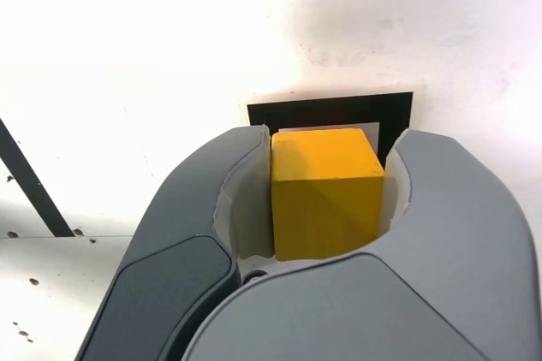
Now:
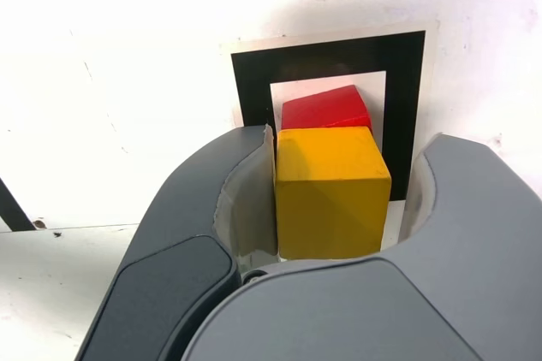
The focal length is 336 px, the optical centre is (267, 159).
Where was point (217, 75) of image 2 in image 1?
[235, 121]
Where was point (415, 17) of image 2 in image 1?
[404, 81]
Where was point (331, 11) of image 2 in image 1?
[333, 74]
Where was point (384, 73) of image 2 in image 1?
[377, 124]
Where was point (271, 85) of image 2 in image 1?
[280, 130]
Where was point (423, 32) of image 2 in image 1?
[411, 93]
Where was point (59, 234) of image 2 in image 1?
[94, 241]
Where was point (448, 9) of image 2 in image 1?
[432, 76]
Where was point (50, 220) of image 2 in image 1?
[87, 229]
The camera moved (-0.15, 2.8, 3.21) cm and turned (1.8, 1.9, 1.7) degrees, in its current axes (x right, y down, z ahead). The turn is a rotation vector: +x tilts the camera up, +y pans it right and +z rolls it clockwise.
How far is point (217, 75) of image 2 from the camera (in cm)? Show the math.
Match in image 1: (235, 121)
Lens distortion: small
Corrected for the turn = (235, 121) rotated by (-1.8, -1.9, -1.7) degrees = (223, 133)
Disparity in y = 133 − 75 = 58 px
Pixels from centre = 133 − 159 = -26 px
Depth = (focal length × move down − pixels from centre × move ahead) / disparity = (336 × 2.8 − (-26) × 3.21) / 58 = (940.8 − (-83.46)) / 58 = 1024.26 / 58 = 17.7 cm
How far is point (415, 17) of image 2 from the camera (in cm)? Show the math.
Match in image 1: (404, 81)
Lens distortion: small
Corrected for the turn = (404, 81) rotated by (-1.8, -1.9, -1.7) degrees = (388, 89)
Disparity in y = 89 − 17 = 72 px
Pixels from centre = 89 − 159 = -70 px
Depth = (focal length × move down − pixels from centre × move ahead) / disparity = (336 × 2.8 − (-70) × 3.21) / 72 = (940.8 − (-224.7)) / 72 = 1165.5 / 72 = 16.2 cm
